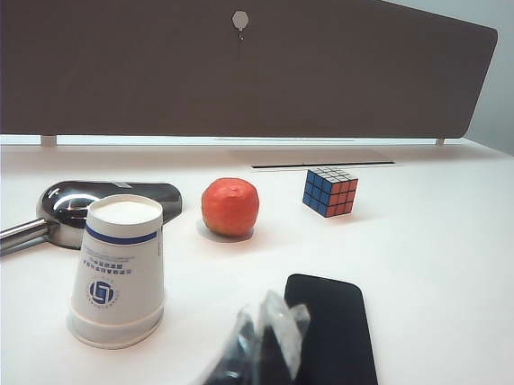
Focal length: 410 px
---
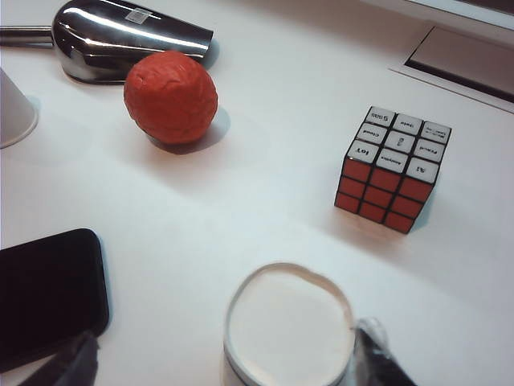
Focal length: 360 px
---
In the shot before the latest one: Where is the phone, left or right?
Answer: right
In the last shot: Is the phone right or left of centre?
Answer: left
